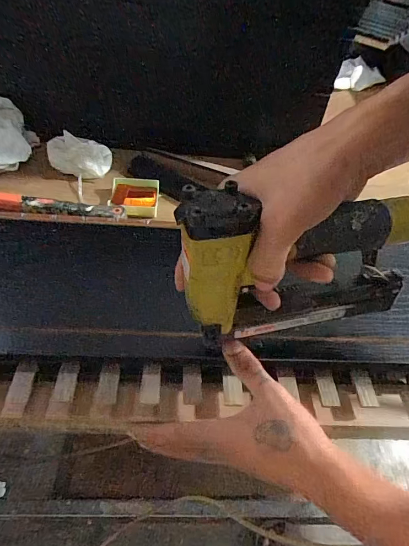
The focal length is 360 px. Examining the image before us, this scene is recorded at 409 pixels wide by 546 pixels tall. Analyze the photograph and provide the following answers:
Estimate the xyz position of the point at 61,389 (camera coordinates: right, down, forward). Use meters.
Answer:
(-0.123, 0.100, 0.306)

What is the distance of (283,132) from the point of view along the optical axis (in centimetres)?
60.3

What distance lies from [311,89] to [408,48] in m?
0.590

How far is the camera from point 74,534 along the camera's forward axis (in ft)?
3.086

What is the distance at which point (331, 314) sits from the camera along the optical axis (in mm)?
307

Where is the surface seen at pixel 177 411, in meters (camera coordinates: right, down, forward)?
(-0.024, 0.124, 0.318)

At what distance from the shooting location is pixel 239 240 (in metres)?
0.215

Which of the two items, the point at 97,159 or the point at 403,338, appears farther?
the point at 97,159

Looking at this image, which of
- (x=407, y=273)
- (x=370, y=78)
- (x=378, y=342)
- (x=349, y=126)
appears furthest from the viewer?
(x=370, y=78)

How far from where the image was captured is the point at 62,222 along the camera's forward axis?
0.421 metres

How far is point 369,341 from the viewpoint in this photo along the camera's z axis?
1.136 ft

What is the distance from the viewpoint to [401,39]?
34.38 inches

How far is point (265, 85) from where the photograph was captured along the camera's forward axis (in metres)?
0.507

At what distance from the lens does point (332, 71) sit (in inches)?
20.07

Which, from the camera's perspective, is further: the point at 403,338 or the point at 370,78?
the point at 370,78

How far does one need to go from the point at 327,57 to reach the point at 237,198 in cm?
39.0

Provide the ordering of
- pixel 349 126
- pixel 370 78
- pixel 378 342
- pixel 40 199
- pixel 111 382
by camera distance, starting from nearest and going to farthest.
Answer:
pixel 349 126
pixel 111 382
pixel 378 342
pixel 40 199
pixel 370 78

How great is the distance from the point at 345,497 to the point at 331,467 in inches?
0.72

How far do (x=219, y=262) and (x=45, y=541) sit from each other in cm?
108.5

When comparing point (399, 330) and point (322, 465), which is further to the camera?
point (399, 330)

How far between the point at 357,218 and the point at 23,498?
1.144m

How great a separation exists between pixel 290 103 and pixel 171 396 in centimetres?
46.5

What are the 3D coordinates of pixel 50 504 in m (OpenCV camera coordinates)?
(-0.414, 0.626, 0.960)
